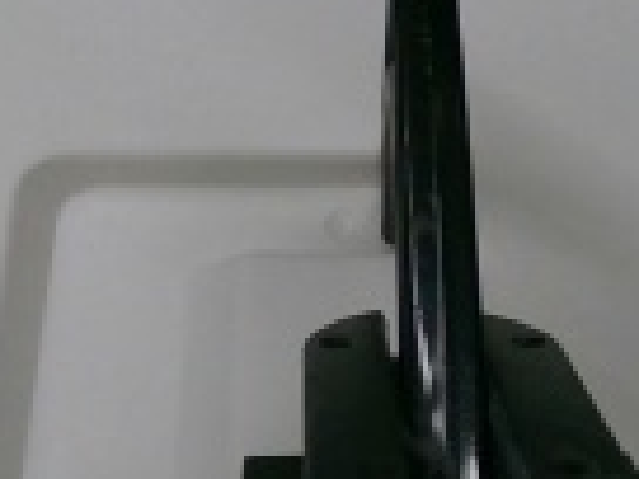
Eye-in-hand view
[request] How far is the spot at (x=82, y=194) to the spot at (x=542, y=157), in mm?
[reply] 81 mm
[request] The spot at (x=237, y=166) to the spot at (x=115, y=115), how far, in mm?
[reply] 24 mm
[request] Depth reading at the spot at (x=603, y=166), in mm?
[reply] 178 mm
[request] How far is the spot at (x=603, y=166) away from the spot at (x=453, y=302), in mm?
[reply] 97 mm
